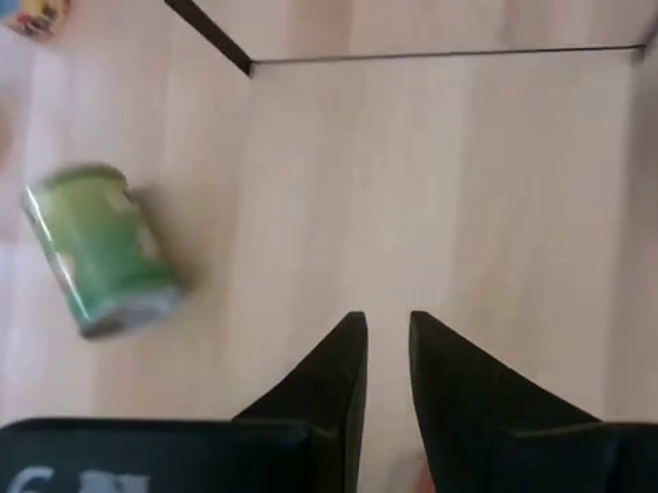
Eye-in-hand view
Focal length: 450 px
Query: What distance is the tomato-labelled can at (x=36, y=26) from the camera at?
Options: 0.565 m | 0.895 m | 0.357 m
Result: 0.357 m
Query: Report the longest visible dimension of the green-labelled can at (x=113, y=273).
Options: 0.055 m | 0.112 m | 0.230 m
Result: 0.112 m
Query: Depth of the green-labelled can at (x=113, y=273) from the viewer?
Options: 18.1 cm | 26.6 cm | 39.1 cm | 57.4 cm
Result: 26.6 cm
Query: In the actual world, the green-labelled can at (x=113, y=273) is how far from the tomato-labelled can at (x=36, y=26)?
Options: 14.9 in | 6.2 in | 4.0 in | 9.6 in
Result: 9.6 in
